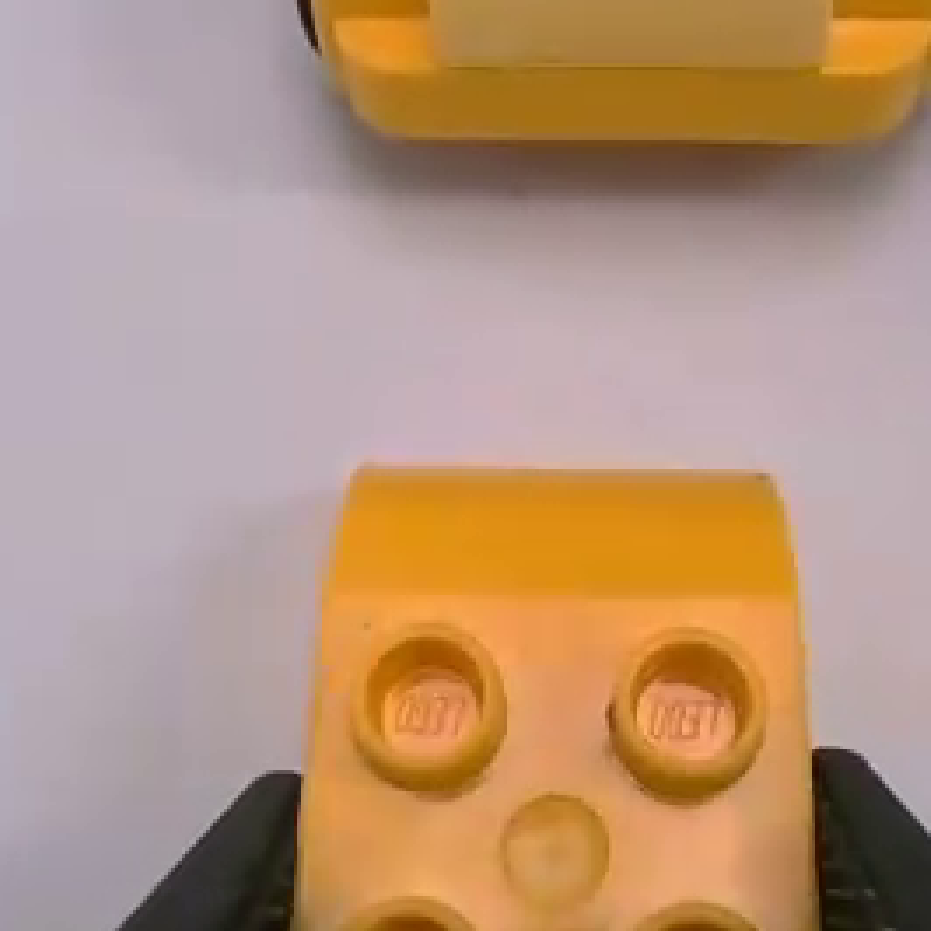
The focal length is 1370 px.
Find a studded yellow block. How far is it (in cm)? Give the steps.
Pixel: (554, 908)
Endpoints: (302, 820), (810, 820)
Apparent span = 810 - 302 = 508 px
Physical span: about 3.0 cm
Distance = focal length * physical span / apparent span = 1370 * 3.0 / 508 = 8.1 cm
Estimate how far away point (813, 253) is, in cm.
12.7
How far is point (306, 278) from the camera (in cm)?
12.9
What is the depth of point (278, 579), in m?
0.114
